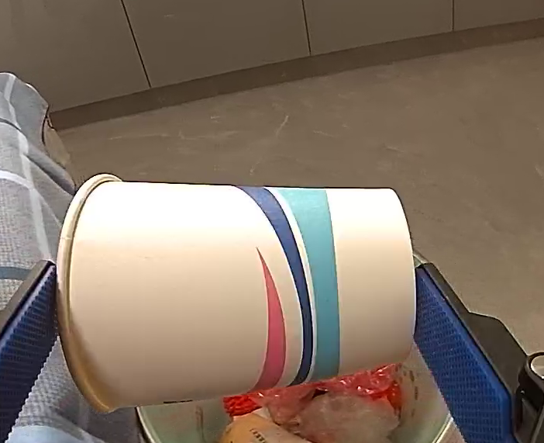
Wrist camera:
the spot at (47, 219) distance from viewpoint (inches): 12.3
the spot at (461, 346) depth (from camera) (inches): 3.6
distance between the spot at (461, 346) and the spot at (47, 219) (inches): 11.6
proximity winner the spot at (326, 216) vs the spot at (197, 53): spot at (326, 216)
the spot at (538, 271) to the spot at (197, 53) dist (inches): 36.0
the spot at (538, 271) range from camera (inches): 28.8
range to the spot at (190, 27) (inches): 42.4
